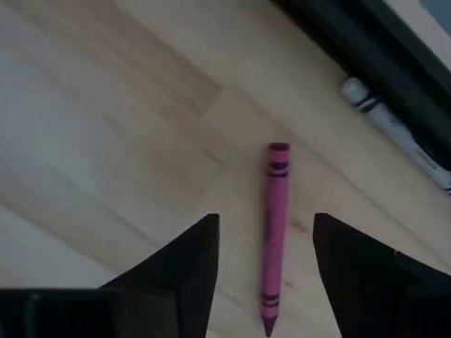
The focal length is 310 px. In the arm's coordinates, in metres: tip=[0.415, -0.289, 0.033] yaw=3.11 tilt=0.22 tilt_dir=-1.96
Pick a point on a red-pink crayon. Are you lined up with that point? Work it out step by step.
Red-pink crayon: pixel (278, 160)
Where the gripper would land: (259, 202)
Offset right in the image: about 0.006 m
Offset up in the image: about 0.020 m
Image right, in the arm's axes = (cos(yaw), sin(yaw)) = (cos(3.11), sin(3.11)) = (-1.000, 0.032)
Image up, in the arm's axes = (-sin(yaw), cos(yaw)) = (-0.032, -1.000)
Move = offset right * image right + offset up * image up = 0.006 * (-1.000, 0.032) + 0.020 * (-0.032, -1.000) = (-0.007, -0.020) m
Goal = tip + move = (0.415, -0.289) + (-0.007, -0.020) = (0.408, -0.309) m
Distance to move = sqrt((-0.007)^2 + (-0.020)^2) = 0.021 m
Lined up (within 0.02 m)? 0.021 >= 0.02, so no
